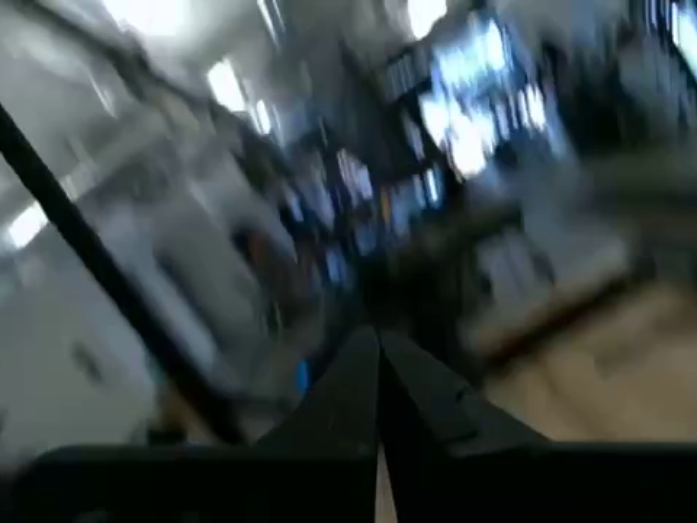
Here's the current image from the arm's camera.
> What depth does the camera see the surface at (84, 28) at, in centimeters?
around 307.3cm
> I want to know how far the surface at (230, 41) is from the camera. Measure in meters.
around 3.411m
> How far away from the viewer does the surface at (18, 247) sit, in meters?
around 3.131m
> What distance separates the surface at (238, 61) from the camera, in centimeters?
around 342.8cm
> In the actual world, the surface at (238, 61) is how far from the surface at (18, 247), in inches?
around 79.4in
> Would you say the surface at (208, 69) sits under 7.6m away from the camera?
yes
